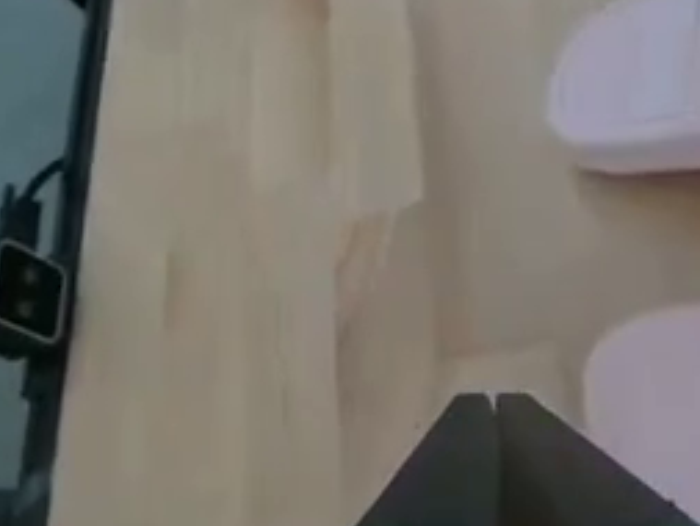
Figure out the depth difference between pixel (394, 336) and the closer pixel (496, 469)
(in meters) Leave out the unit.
0.297
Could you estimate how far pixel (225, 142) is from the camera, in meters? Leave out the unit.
0.477
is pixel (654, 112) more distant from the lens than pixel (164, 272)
No.
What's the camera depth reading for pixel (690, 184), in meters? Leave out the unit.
0.348
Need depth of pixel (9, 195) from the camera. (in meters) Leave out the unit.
0.474
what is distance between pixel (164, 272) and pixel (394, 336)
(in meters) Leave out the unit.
0.136
